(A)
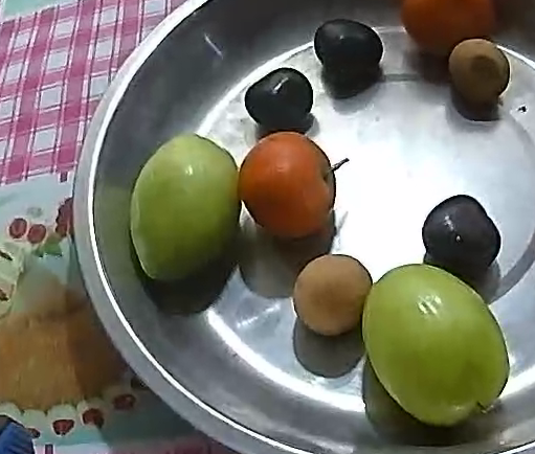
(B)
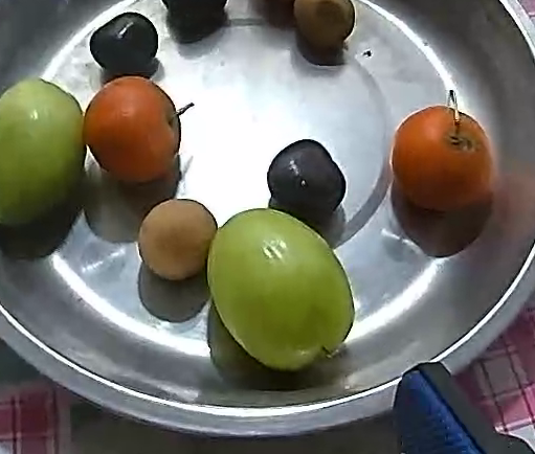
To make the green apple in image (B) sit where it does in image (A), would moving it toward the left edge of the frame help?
no
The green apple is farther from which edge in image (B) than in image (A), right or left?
right
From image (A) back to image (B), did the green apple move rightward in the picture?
no
